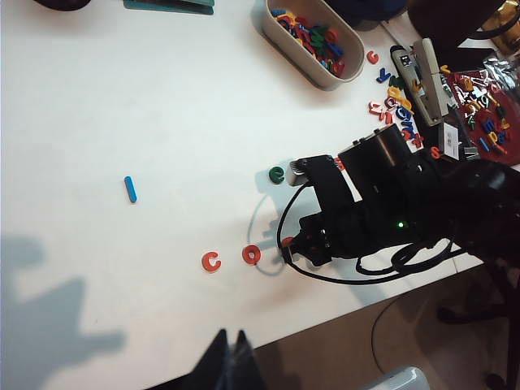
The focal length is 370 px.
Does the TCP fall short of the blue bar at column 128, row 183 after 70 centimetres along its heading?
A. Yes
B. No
B

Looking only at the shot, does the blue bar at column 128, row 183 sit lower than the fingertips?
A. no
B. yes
A

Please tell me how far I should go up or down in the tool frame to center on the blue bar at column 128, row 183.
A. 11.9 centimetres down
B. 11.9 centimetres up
A

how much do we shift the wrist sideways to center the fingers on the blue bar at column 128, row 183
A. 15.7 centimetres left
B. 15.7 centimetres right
A

